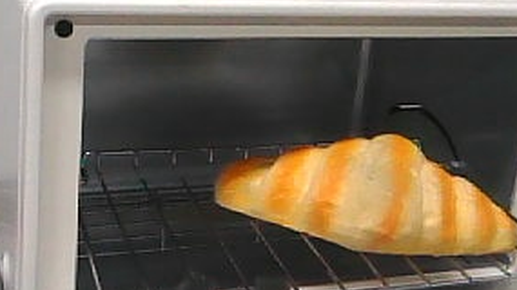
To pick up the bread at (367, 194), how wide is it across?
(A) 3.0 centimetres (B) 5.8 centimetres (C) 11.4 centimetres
(B) 5.8 centimetres

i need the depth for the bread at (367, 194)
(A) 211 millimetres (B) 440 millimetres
(B) 440 millimetres

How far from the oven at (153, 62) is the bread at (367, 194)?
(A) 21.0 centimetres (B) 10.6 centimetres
(A) 21.0 centimetres

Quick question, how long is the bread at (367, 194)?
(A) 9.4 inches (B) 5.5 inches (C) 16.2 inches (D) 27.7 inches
(B) 5.5 inches

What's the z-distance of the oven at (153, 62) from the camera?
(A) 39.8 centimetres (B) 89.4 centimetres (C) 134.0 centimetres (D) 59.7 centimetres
(D) 59.7 centimetres

